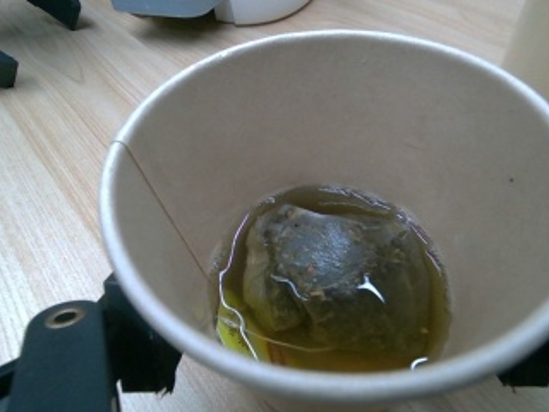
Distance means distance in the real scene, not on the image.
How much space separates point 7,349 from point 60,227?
50 mm

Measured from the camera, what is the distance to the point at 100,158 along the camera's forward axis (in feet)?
0.610

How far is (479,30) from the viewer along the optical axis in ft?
0.779

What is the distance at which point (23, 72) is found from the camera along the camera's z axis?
0.794 ft

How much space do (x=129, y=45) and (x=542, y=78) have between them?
242 mm

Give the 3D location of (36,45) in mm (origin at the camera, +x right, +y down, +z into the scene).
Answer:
(-165, -112, 264)

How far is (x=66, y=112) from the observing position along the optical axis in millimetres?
212

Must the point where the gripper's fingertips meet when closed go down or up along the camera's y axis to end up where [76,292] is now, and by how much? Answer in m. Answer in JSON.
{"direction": "down", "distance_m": 0.026}

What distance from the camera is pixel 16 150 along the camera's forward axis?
19.4 cm

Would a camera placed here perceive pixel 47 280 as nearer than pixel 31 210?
Yes

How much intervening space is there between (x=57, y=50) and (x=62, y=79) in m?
0.040

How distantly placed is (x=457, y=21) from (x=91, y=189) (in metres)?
0.250

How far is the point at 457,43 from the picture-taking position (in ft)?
0.750

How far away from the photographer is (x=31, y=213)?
0.166 metres

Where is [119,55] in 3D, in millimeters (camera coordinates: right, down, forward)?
(-102, -99, 248)

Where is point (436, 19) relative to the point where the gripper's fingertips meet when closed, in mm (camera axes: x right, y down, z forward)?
(98, -134, 138)

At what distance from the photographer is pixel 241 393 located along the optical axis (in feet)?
0.376

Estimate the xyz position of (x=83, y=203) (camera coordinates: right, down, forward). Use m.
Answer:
(-0.084, -0.001, 0.168)

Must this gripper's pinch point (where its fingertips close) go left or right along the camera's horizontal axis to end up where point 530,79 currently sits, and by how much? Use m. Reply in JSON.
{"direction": "right", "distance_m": 0.068}

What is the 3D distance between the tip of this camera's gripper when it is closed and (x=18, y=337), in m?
0.110

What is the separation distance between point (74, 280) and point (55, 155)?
78 millimetres

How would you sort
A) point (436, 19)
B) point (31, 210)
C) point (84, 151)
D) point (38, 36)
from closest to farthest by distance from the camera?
point (31, 210), point (84, 151), point (436, 19), point (38, 36)

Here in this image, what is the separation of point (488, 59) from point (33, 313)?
0.853ft

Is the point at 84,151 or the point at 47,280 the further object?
the point at 84,151

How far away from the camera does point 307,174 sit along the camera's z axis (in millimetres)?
118

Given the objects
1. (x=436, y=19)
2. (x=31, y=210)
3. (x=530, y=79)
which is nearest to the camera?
(x=530, y=79)
